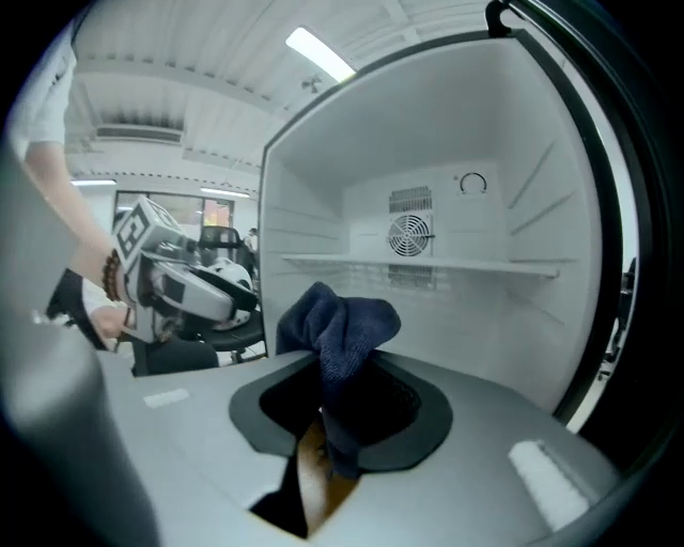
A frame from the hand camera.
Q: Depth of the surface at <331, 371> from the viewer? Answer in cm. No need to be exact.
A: 8 centimetres
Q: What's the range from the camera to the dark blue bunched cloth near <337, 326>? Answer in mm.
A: 97 millimetres
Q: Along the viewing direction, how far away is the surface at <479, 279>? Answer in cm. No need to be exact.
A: 23 centimetres
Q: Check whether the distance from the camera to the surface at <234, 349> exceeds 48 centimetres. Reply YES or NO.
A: YES
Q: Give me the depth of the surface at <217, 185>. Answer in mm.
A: 3117 millimetres
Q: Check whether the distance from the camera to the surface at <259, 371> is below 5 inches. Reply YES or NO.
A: YES
